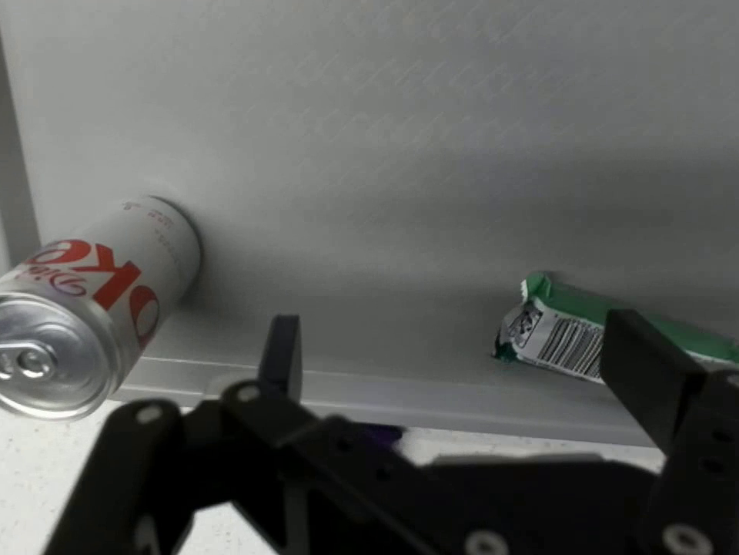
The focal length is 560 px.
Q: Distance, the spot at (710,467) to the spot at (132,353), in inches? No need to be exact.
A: 7 inches.
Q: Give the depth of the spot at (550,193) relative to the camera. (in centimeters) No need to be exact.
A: 26 centimeters.
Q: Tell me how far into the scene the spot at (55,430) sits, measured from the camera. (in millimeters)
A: 343 millimeters.
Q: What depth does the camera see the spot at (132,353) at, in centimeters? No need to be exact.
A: 20 centimeters.
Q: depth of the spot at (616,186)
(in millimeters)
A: 262 millimeters.
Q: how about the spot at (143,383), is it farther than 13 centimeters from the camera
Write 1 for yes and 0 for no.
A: 1
